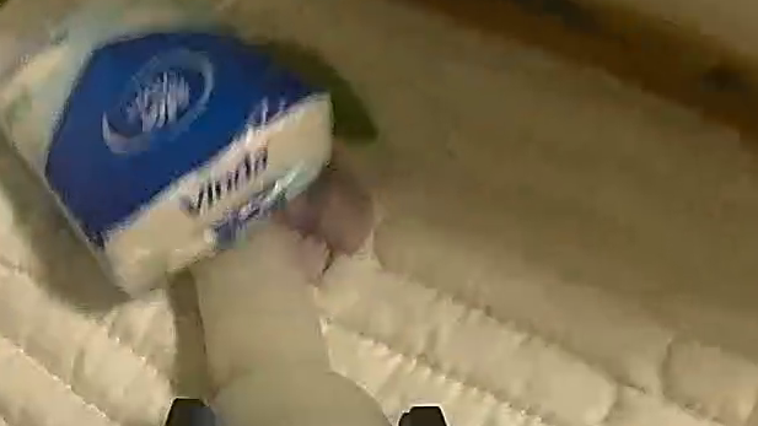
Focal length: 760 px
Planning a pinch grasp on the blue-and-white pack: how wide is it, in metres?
~0.050 metres
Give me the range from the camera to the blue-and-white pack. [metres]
~0.138 metres
